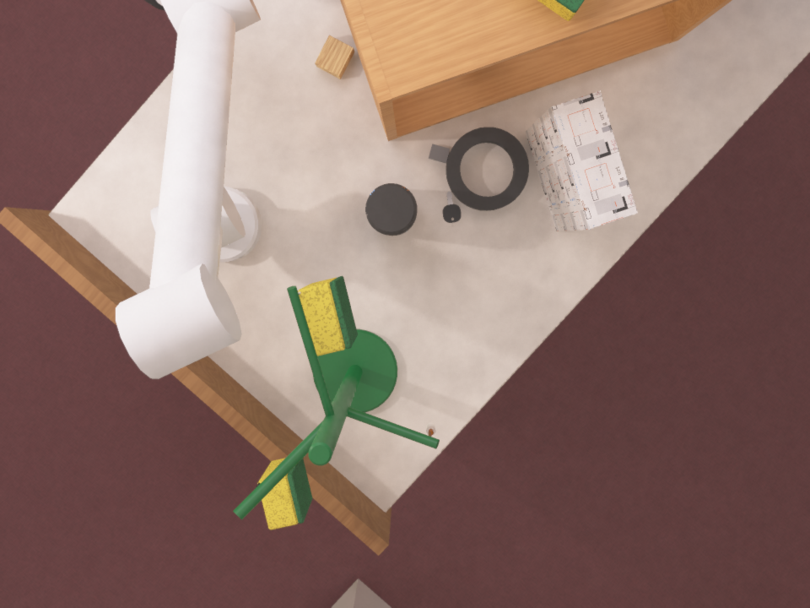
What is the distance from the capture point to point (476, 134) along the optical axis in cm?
114.1

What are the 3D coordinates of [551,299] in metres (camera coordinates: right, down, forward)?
(0.208, -0.007, 1.182)

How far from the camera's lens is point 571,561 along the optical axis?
1.968 metres

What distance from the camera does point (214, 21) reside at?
88.9cm

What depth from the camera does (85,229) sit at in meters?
1.180

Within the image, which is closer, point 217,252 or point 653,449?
point 217,252

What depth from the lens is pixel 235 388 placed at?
116.7cm

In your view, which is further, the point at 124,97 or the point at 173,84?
the point at 124,97

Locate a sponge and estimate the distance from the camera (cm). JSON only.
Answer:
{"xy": [287, 496], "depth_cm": 93.8}

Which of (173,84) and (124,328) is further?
(173,84)

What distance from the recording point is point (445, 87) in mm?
1147

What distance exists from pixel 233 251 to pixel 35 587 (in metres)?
1.294

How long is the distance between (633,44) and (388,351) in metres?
0.541

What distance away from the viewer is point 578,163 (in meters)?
0.949

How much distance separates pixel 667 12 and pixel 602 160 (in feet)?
1.027

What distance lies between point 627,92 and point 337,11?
41.8 cm

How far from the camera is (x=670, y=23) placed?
1.124 metres

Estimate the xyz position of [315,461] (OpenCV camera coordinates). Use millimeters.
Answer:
(-78, 138, 728)
